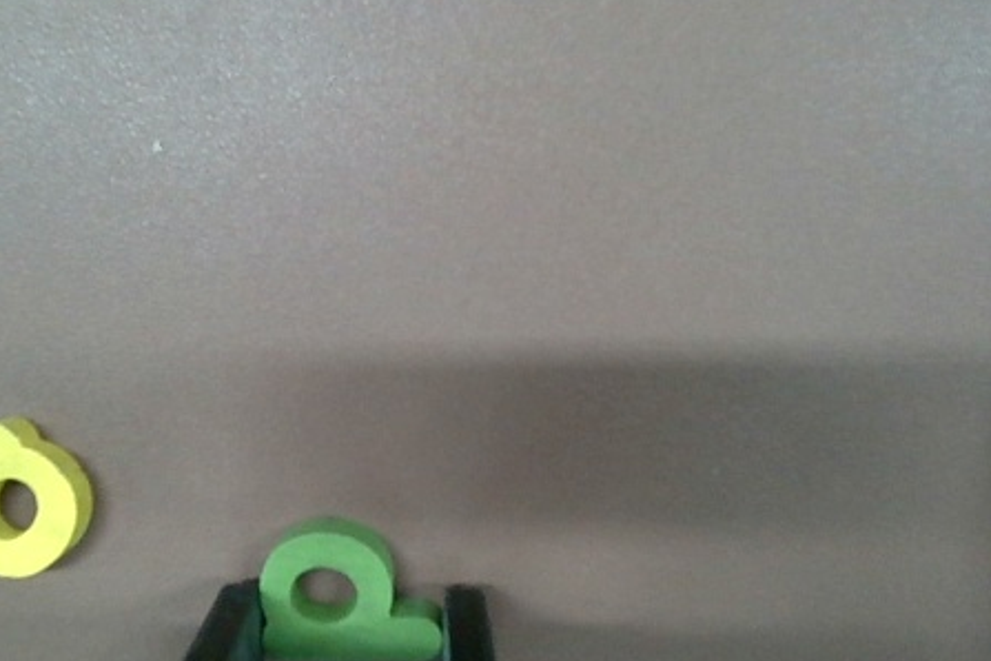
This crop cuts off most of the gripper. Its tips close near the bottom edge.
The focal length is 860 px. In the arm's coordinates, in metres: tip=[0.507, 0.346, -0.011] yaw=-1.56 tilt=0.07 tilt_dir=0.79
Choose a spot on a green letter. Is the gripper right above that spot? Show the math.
Green letter: at (329, 593)
Going straight down, the gripper lands at: (357, 639)
Error right in the picture ≈ -0.004 m
Error up in the picture ≈ 0.011 m
Picture right, in the arm's axes = (cos(yaw), sin(yaw)) = (cos(-1.56), sin(-1.56)) = (0.011, -1.000)
Picture up, in the arm's axes = (-sin(yaw), cos(yaw)) = (1.000, 0.011)
Move = error right × picture right + error up × picture up = -0.004 × (0.011, -1.000) + 0.011 × (1.000, 0.011) = (0.011, 0.004) m
New position = tip + move = (0.507, 0.346) + (0.011, 0.004) = (0.518, 0.350) m
Distance to move = √(0.011² + 0.004²) = 0.012 m
Lined up (within 0.02 m)? 0.012 < 0.02, so yes
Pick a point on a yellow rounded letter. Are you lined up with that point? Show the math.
Yellow rounded letter: at (12, 497)
Going straight down, the gripper lands at: (357, 639)
Error right in the picture ≈ -0.063 m
Error up in the picture ≈ 0.029 m
Picture right, in the arm's axes = (cos(yaw), sin(yaw)) = (cos(-1.56), sin(-1.56)) = (0.011, -1.000)
Picture up, in the arm's axes = (-sin(yaw), cos(yaw)) = (1.000, 0.011)
Move = error right × picture right + error up × picture up = -0.063 × (0.011, -1.000) + 0.029 × (1.000, 0.011) = (0.028, 0.063) m
New position = tip + move = (0.507, 0.346) + (0.028, 0.063) = (0.535, 0.409) m
Distance to move = √(0.028² + 0.063²) = 0.069 m
Lined up (within 0.02 m)? 0.069 ≥ 0.02, so no
